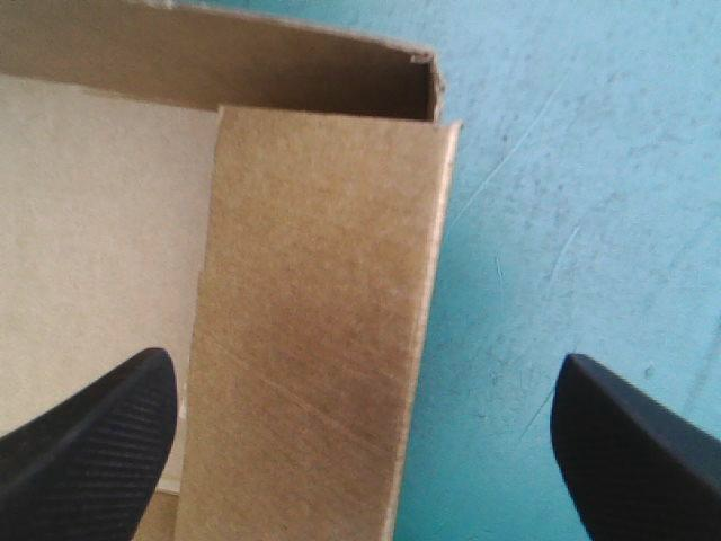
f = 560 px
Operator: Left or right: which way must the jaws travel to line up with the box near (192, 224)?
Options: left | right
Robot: left
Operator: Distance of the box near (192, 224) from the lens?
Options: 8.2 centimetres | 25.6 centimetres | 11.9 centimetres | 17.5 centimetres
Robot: 25.6 centimetres
